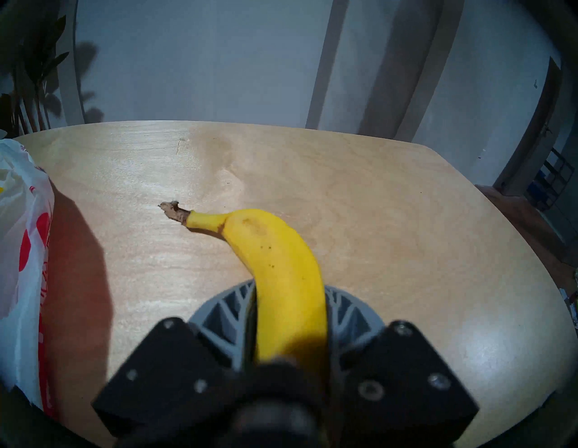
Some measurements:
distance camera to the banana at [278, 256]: 9.7 cm
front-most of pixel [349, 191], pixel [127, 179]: pixel [127, 179]
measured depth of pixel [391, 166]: 25.6 cm
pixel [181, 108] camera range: 117.7 cm
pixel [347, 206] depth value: 18.3 cm
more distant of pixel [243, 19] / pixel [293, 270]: pixel [243, 19]
